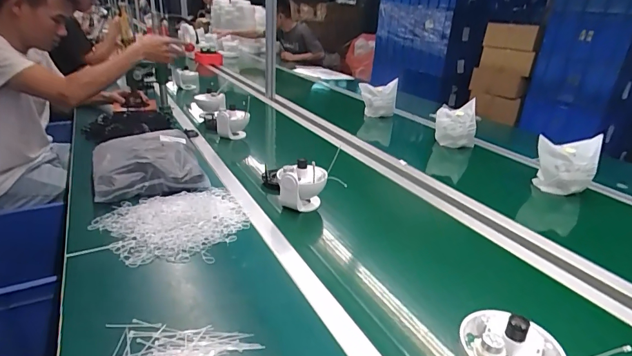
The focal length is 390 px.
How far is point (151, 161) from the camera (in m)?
0.989
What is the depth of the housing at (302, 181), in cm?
93.0
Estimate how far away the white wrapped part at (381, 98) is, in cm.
182.2
